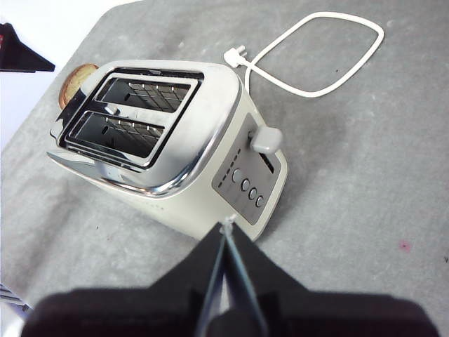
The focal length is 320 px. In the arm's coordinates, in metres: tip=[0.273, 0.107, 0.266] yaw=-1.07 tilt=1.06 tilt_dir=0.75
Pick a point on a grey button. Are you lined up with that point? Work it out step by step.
Grey button: pixel (259, 203)
Where the gripper would land if lowered vertically: (328, 331)
Error right in the image ~ -0.044 m
Error up in the image ~ 0.122 m
Image right, in the arm's axes = (cos(yaw), sin(yaw)) = (cos(-1.07), sin(-1.07)) = (0.480, -0.877)
Image up, in the arm's axes = (-sin(yaw), cos(yaw)) = (0.877, 0.480)
Move = error right * image right + error up * image up = -0.044 * (0.480, -0.877) + 0.122 * (0.877, 0.480) = (0.086, 0.097) m
Target = tip + move = (0.273, 0.107) + (0.086, 0.097) = (0.359, 0.204) m
Length of the move = sqrt(0.086**2 + 0.097**2) = 0.130 m
Lined up (within 0.02 m)? 0.130 >= 0.02, so no
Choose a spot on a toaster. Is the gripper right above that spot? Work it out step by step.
Toaster: pixel (172, 136)
Where the gripper would land if lowered vertically: (328, 331)
Error right in the image ~ -0.086 m
Error up in the image ~ 0.136 m
Image right, in the arm's axes = (cos(yaw), sin(yaw)) = (cos(-1.07), sin(-1.07)) = (0.480, -0.877)
Image up, in the arm's axes = (-sin(yaw), cos(yaw)) = (0.877, 0.480)
Move = error right * image right + error up * image up = -0.086 * (0.480, -0.877) + 0.136 * (0.877, 0.480) = (0.078, 0.141) m
Target = tip + move = (0.273, 0.107) + (0.078, 0.141) = (0.351, 0.248) m
Length of the move = sqrt(0.078**2 + 0.141**2) = 0.161 m
Lined up (within 0.02 m)? 0.161 >= 0.02, so no
